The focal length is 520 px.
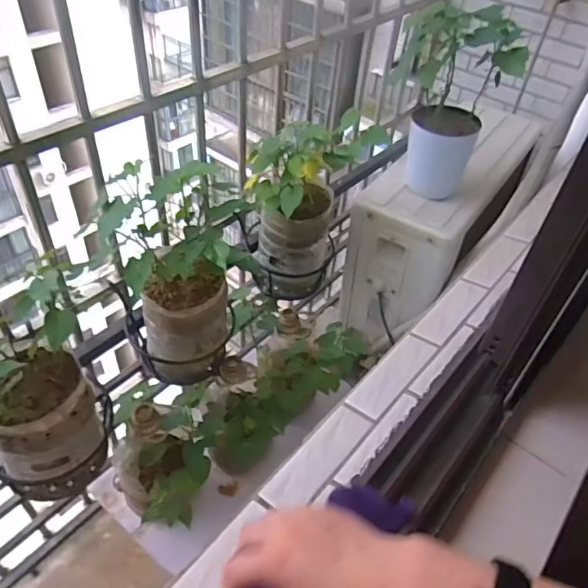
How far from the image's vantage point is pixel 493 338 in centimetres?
61.8

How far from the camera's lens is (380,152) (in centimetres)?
163.4

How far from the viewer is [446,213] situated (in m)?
1.086

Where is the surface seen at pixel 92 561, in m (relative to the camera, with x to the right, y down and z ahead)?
(-0.506, 0.669, 1.301)

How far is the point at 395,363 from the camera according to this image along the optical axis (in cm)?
65.5

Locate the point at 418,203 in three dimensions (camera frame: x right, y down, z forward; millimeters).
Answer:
(273, -199, 1144)

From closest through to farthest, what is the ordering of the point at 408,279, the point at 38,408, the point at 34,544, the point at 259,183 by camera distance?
the point at 38,408, the point at 259,183, the point at 408,279, the point at 34,544

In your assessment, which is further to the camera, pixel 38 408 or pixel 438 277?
pixel 438 277

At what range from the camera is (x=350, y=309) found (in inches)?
52.44

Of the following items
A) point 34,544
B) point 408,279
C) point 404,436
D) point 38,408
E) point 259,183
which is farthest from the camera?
point 34,544

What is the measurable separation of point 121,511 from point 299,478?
31.33 inches

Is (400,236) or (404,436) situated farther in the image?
(400,236)

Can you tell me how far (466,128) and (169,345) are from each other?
740 millimetres

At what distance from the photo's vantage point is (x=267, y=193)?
1053 mm

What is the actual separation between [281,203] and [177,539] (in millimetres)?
724

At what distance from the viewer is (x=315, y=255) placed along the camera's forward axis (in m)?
1.265

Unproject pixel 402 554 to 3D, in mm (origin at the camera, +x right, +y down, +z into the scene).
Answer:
(75, 181, 360)

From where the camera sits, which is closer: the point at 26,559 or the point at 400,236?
the point at 400,236

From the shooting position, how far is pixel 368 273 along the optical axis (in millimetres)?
1226

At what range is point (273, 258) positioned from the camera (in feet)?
3.968

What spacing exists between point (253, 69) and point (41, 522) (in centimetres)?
113.2

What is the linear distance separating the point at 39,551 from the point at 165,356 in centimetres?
65.8

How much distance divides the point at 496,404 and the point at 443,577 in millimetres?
277
